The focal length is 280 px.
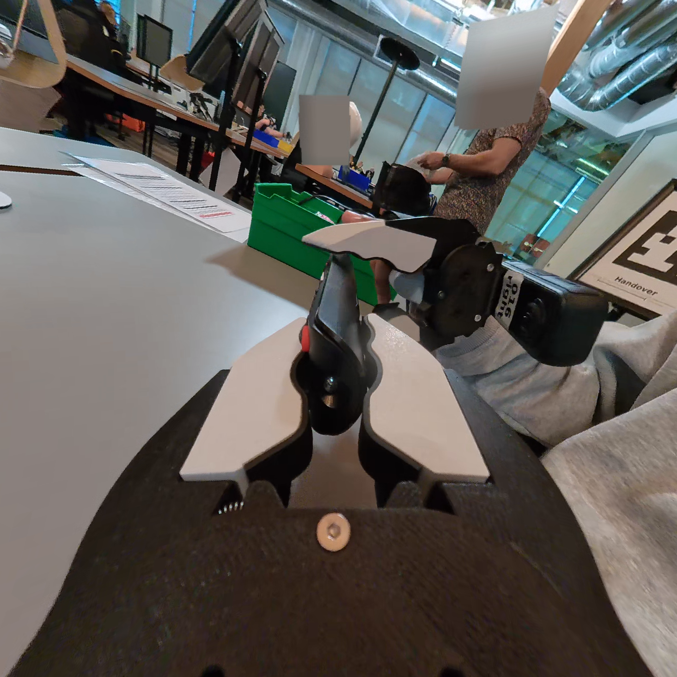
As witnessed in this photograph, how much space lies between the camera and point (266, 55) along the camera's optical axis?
3.836ft

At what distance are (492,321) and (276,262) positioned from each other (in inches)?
14.13

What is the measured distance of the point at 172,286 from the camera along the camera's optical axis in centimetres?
31.8

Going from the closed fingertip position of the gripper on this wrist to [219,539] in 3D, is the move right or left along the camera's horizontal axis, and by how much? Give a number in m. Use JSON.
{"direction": "left", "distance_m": 0.019}

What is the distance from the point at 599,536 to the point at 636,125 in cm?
457.2

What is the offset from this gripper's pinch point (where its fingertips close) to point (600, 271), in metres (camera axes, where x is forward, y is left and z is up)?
(0.553, -0.644, 0.154)

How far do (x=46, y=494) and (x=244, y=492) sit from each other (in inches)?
5.73

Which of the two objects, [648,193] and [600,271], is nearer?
[600,271]

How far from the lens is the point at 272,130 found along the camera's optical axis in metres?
4.125

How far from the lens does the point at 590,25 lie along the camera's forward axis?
1.939 m

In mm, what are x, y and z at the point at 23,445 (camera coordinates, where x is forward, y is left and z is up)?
(148, 164, -56)

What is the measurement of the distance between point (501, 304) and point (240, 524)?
0.738 feet

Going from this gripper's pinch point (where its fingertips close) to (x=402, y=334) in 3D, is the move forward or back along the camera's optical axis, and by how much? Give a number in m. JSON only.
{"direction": "back", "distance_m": 0.033}

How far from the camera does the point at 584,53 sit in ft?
9.119

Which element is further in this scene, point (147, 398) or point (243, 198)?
point (243, 198)

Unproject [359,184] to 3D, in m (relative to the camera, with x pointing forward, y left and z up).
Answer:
(2.325, -0.169, 1.257)

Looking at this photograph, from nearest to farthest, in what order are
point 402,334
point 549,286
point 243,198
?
point 402,334, point 549,286, point 243,198

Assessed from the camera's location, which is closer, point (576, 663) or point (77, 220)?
point (576, 663)

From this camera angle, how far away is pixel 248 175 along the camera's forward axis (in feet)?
12.625

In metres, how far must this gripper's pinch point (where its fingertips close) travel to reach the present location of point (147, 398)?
0.152

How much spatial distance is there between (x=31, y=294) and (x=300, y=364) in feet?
0.880

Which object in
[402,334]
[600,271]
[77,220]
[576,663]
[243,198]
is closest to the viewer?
[576,663]

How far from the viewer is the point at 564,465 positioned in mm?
265

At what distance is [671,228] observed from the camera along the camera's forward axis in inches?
24.91

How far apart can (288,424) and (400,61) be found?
3.635m

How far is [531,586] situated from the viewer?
4.4cm

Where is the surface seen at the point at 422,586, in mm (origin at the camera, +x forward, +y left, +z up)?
(44, -13, -38)
